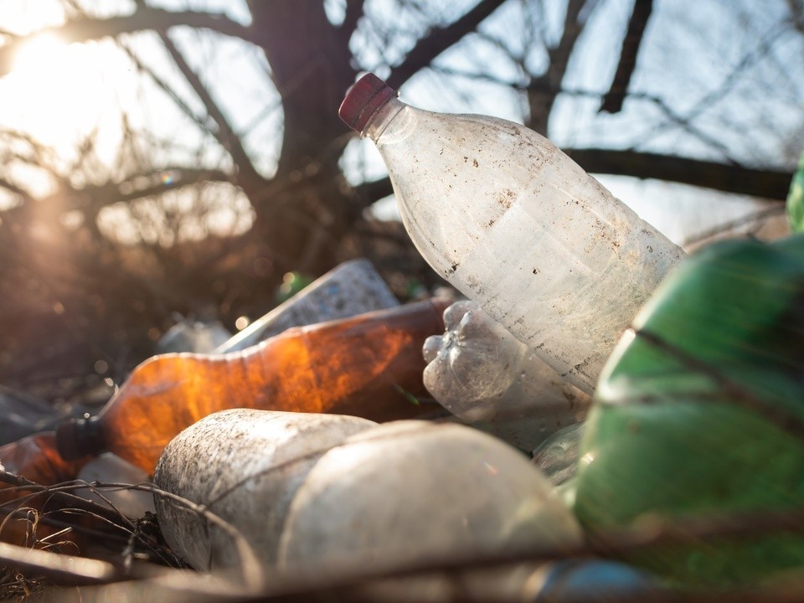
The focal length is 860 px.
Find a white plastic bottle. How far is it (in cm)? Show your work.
Location: (515, 227)
Edge pixels: (352, 89), (628, 322)
Apparent size = √((628 − 352)² + (322 − 89)²) = 361 px
True size ≈ 19.3 cm
Depth = focal length × true size / apparent size = 860 × 19.3 / 361 = 46.0 cm
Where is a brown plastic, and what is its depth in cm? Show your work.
Location: (270, 380)
Edge pixels: (59, 434), (440, 330)
Apparent size = √((440 − 59)² + (434 − 330)²) = 395 px
True size ≈ 25.2 cm
Depth = focal length × true size / apparent size = 860 × 25.2 / 395 = 54.9 cm
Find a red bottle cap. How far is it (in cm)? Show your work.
Location: (363, 101)
Edge pixels: (346, 124), (381, 79)
Apparent size = √((381 − 346)² + (124 − 79)²) = 57 px
True size ≈ 2.9 cm
Depth = focal length × true size / apparent size = 860 × 2.9 / 57 = 43.8 cm
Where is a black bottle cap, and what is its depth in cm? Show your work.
Location: (79, 438)
Edge pixels: (56, 446), (100, 431)
Apparent size = √((100 − 56)² + (446 − 431)²) = 46 px
True size ≈ 2.9 cm
Depth = focal length × true size / apparent size = 860 × 2.9 / 46 = 54.2 cm
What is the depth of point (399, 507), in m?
0.294
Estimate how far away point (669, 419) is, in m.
0.286
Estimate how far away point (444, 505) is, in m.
0.294
